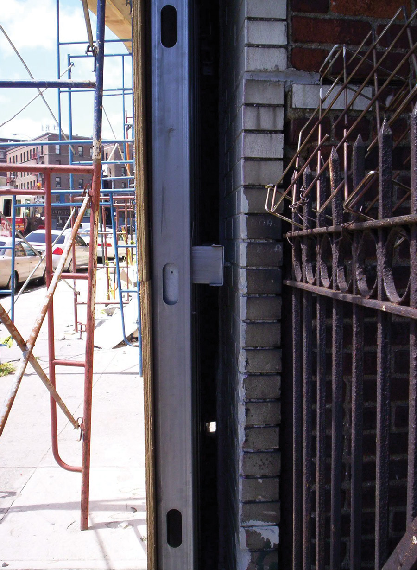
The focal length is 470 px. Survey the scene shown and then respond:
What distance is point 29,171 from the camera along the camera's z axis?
2.69 m

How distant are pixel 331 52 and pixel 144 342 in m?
1.20

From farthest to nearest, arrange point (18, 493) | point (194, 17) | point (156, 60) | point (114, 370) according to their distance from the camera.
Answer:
point (114, 370), point (18, 493), point (194, 17), point (156, 60)

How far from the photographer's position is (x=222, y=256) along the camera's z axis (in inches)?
69.7

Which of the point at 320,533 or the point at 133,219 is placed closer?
the point at 320,533

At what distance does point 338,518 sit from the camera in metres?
1.23

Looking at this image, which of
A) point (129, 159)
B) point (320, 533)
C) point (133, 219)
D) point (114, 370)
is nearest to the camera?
point (320, 533)

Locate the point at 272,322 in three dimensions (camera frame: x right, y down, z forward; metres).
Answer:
(0.25, 0.15, 1.82)

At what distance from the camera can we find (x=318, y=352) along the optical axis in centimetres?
135

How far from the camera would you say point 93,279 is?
2.75 meters

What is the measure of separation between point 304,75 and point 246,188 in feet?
1.57

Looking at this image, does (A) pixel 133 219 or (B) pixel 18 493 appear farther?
(A) pixel 133 219

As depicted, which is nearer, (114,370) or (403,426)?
(403,426)

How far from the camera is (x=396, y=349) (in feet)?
5.58

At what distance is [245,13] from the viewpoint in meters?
1.72

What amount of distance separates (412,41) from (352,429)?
4.85 feet

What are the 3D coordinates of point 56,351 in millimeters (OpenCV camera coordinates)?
(-2188, 952, 6699)

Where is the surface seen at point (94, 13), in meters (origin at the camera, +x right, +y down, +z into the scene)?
(-1.16, -2.76, 4.73)

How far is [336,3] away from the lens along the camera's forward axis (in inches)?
68.7

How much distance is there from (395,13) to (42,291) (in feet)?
40.8

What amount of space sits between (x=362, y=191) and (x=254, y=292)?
2.55 feet

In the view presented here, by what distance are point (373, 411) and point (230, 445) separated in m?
0.75

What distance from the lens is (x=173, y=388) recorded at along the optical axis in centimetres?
167
